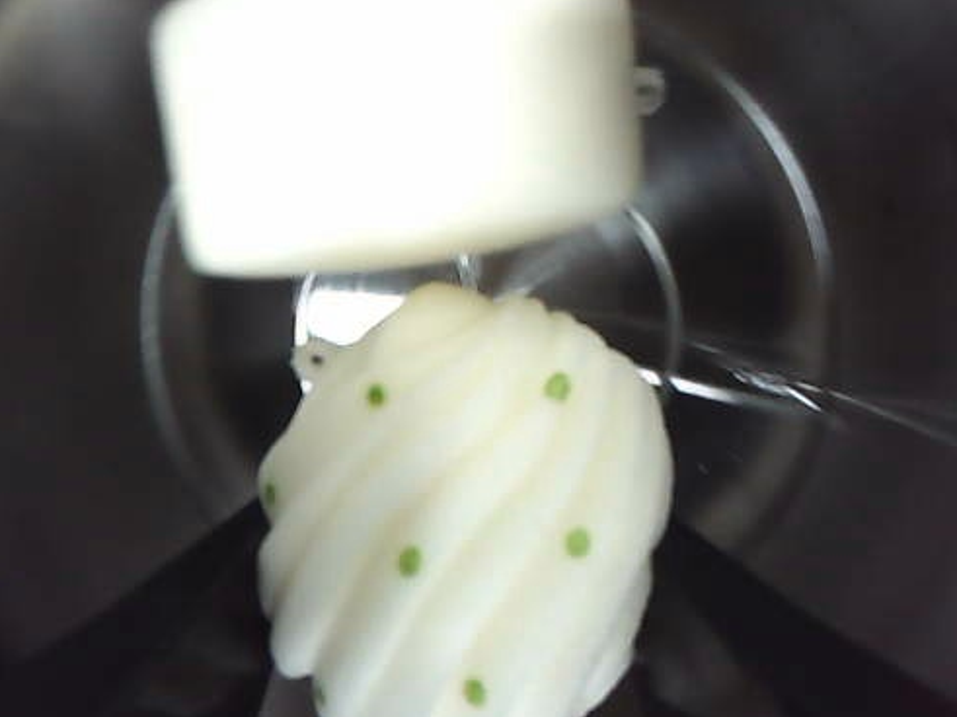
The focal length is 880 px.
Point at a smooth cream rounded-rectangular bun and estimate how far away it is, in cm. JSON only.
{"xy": [420, 100], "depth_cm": 9.5}
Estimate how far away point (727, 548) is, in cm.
14.7
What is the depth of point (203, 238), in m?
0.109
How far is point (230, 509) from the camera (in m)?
0.150
